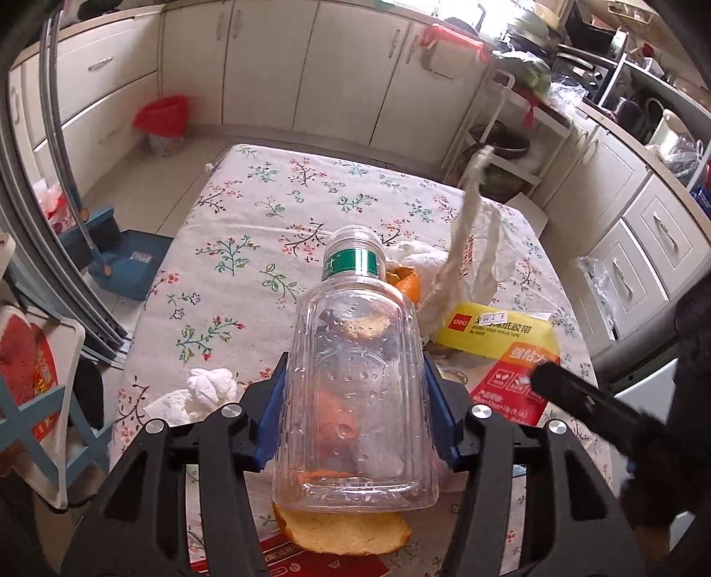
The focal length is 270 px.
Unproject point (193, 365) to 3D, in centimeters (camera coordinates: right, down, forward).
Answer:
(-11.1, 5.3, 16.2)

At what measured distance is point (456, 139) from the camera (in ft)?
3.504

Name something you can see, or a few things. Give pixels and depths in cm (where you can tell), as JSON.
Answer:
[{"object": "red-lined bin", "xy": [165, 124], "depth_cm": 79.5}, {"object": "crumpled tissue", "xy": [196, 395], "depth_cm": 13.6}, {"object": "clear plastic bottle", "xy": [356, 391]}, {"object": "floral table", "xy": [249, 213], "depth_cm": 25.4}, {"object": "white rack", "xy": [527, 173], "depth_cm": 92.0}, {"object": "white plastic bag", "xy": [471, 262]}]

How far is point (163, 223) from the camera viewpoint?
0.737 metres

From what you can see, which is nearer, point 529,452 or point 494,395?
point 529,452

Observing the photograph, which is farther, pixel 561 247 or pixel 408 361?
pixel 561 247

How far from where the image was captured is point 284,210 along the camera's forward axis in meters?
0.270

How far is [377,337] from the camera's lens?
114 mm

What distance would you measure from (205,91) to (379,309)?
1377mm

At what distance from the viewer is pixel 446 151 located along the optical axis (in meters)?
1.137

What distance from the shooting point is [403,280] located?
8.53 inches

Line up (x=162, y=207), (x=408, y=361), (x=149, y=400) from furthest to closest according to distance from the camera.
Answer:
1. (x=162, y=207)
2. (x=149, y=400)
3. (x=408, y=361)

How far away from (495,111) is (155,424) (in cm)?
116.5

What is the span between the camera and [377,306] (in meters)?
0.126

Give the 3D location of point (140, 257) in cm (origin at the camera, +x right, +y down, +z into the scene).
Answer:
(-62.4, -9.3, 61.7)

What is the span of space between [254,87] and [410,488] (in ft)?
4.419

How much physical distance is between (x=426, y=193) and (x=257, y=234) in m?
0.242

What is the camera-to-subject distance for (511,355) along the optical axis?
0.146 meters
